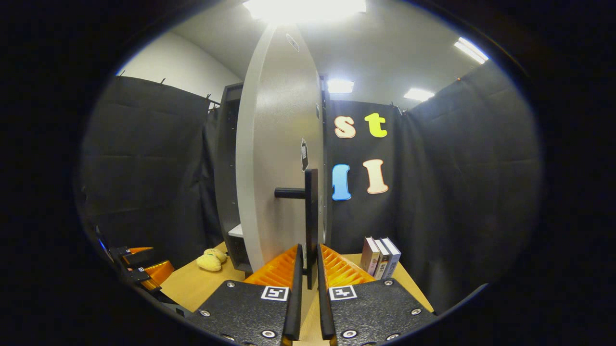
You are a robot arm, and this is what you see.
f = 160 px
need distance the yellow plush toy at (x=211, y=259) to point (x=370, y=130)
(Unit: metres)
0.512 m
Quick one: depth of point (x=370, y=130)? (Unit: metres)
0.401 m
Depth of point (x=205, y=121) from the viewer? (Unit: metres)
0.335 m
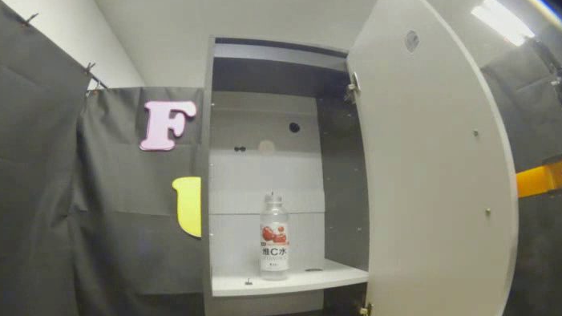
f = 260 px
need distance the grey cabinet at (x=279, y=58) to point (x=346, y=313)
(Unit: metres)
0.762 m
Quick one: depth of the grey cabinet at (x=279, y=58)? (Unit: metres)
0.624 m
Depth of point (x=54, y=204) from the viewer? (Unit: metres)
0.714 m
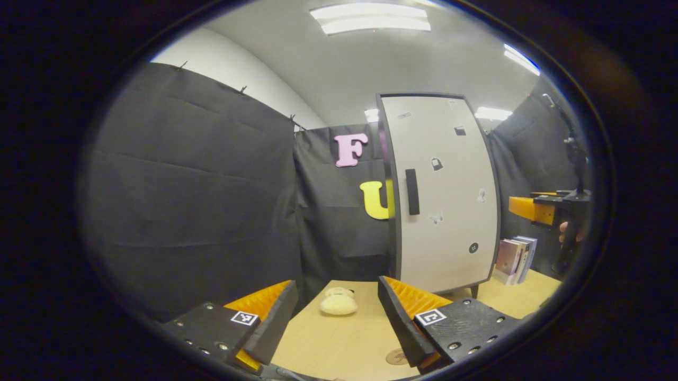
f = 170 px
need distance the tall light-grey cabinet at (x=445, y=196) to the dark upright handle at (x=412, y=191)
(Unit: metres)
0.117 m
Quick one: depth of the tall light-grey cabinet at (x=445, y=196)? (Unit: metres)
0.451 m
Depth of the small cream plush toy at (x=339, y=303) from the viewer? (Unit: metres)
0.508 m
